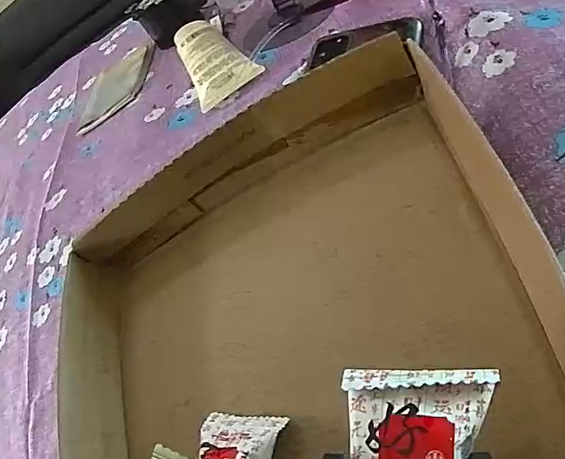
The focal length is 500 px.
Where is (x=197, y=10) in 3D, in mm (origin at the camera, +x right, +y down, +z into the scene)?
(-101, -236, 502)

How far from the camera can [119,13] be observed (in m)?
1.428

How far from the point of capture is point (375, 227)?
0.674 feet

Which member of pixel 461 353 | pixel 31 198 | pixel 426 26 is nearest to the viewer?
pixel 461 353

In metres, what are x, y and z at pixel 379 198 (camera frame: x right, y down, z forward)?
(0.041, -0.013, 0.212)

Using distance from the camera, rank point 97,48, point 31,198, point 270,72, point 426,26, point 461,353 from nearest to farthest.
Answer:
point 461,353 < point 426,26 < point 270,72 < point 31,198 < point 97,48

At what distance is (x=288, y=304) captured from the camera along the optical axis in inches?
8.23

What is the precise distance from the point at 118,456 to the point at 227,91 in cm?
25.5

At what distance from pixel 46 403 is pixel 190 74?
27.0 cm

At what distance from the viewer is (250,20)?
445mm

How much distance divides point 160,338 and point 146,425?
43 mm

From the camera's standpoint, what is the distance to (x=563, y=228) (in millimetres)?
169

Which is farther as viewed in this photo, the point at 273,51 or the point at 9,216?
the point at 9,216

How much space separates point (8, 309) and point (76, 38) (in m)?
1.381

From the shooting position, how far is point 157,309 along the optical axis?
0.841 feet

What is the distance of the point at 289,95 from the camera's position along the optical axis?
22.5cm

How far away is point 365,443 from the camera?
0.368 ft

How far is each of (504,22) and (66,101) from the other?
20.90 inches

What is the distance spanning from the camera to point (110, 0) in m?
1.412

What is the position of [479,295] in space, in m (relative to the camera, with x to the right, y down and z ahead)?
(0.069, 0.022, 0.166)

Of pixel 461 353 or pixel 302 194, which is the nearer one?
pixel 461 353

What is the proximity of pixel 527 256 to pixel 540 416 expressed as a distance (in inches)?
2.03

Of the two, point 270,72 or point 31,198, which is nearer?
point 270,72
